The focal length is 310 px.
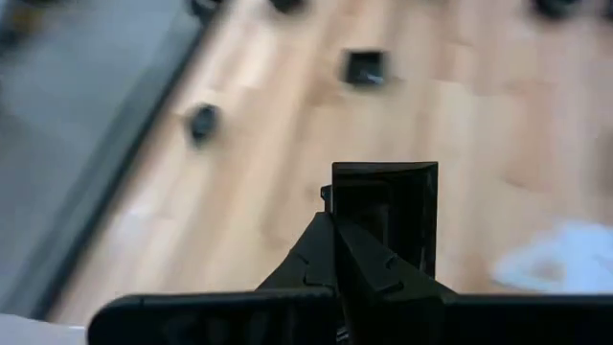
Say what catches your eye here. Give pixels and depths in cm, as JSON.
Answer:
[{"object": "held square plate", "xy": [386, 206], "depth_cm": 12.8}]

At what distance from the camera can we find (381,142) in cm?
40.5

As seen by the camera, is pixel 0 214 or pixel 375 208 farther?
pixel 0 214

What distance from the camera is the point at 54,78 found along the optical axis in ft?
6.614

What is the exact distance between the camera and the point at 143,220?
41.9 cm

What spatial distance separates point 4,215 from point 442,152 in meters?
2.138

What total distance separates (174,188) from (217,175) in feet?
0.212

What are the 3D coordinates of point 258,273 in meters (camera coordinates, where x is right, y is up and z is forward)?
(-0.059, -0.114, 0.359)

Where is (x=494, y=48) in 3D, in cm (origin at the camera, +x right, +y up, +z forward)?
(26.5, 18.2, 43.9)

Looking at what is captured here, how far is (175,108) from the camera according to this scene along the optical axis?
1.644ft

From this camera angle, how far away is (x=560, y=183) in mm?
342

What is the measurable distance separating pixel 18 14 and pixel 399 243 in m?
3.073

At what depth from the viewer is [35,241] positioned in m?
1.495

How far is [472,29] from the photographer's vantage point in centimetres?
46.1

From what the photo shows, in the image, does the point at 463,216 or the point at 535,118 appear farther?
the point at 535,118

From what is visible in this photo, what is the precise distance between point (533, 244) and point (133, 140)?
0.538 m

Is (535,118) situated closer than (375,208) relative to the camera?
No

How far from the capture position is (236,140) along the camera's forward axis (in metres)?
0.450
